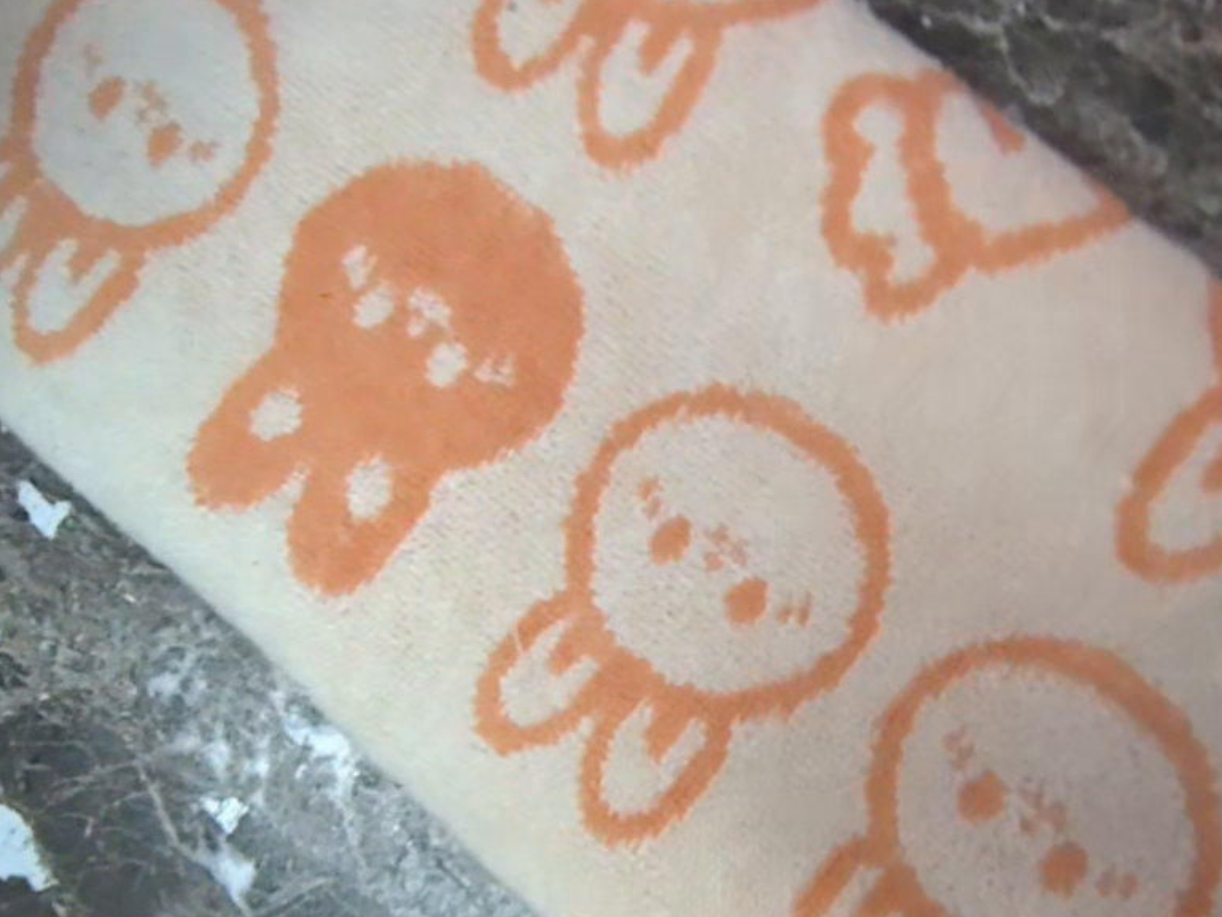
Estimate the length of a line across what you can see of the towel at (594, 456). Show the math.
True size ≈ 13.0 cm
Edges: (356, 741), (926, 59)
Apparent size = sqrt((926 - 356)^2 + (741 - 59)^2) = 889 px
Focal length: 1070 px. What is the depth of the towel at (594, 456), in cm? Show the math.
Depth = focal length * true size / apparent size = 1070 * 13.0 / 889 = 15.6 cm
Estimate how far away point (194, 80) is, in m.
0.174
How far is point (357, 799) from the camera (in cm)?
18.3
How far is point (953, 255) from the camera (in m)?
0.154
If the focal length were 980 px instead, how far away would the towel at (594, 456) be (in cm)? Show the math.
Depth = focal length * true size / apparent size = 980 * 13.0 / 889 = 14.3 cm
